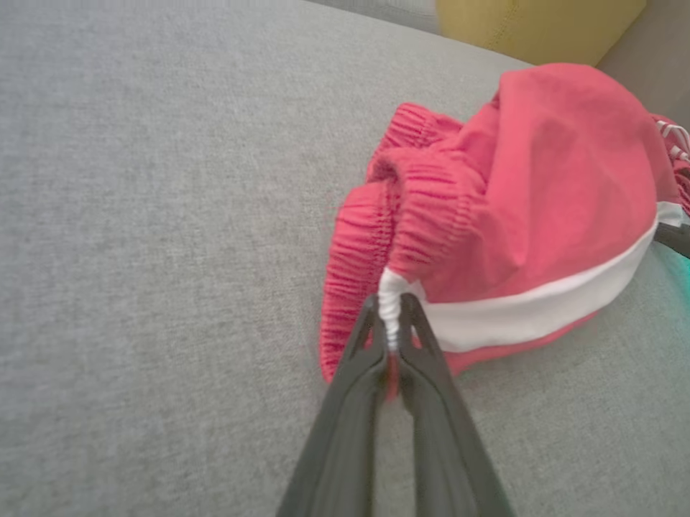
In this image, the depth of the spot at (354, 98) is roughly 21 cm.
Depth-wise, of the spot at (233, 420) and the spot at (639, 385), the nearer is the spot at (233, 420).
Seen from the camera, the spot at (687, 92) lies at a depth of 54 cm.
Relative to the camera, the spot at (19, 421) sits at a depth of 9 cm.
Checking the spot at (300, 218) against the spot at (204, 29), the one with less depth is the spot at (300, 218).
A string stretched from the spot at (204, 29) to the spot at (19, 421) would measure 21 cm.
The real-world distance between the spot at (687, 92) and the spot at (300, 218) is approximately 79 cm.
